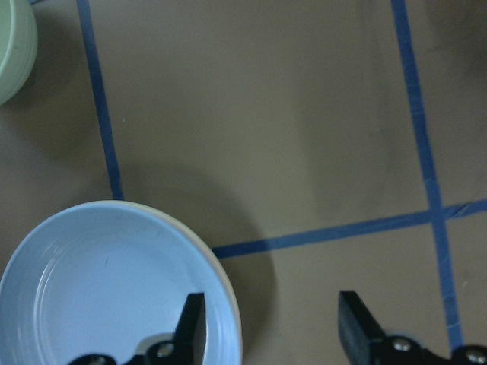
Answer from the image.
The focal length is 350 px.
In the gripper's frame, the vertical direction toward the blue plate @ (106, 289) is down.
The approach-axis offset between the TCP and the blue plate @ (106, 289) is 5.6 inches.
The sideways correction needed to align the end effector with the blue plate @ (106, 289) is 5.3 inches to the left.
